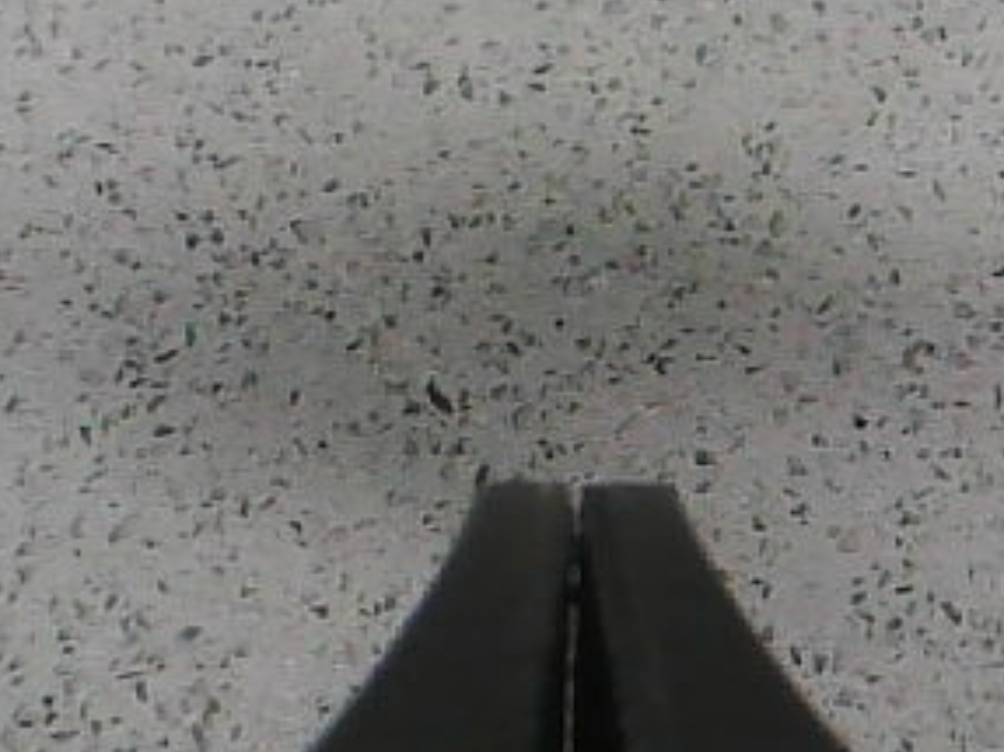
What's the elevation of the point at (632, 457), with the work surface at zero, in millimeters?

~0 mm

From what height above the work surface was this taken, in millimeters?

~251 mm

